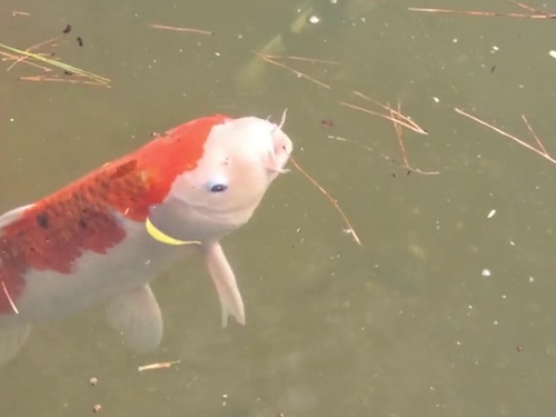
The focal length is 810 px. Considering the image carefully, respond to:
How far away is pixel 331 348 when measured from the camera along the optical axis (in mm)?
2604

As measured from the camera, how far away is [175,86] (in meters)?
2.90

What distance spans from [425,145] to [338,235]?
18.0 inches

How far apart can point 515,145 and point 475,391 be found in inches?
34.7

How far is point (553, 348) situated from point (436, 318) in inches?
15.0

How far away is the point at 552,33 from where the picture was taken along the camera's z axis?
3.05 metres

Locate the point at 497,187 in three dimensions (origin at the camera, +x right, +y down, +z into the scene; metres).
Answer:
(0.75, -0.07, 2.81)

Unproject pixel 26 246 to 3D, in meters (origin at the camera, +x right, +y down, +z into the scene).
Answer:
(-0.70, 0.11, 2.24)

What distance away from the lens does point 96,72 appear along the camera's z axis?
292 centimetres

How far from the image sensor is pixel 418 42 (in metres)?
3.02

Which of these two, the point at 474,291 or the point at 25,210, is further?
the point at 474,291

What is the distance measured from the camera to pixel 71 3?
9.92 ft

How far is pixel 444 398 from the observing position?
2.56m

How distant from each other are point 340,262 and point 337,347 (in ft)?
0.93

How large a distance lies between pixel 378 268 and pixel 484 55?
91cm

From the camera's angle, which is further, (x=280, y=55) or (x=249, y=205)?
(x=280, y=55)

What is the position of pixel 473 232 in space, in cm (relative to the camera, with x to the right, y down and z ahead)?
(65, 8, 274)

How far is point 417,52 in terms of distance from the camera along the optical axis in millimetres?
3006

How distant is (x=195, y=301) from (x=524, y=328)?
3.51 feet

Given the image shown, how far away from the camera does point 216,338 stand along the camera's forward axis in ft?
8.47
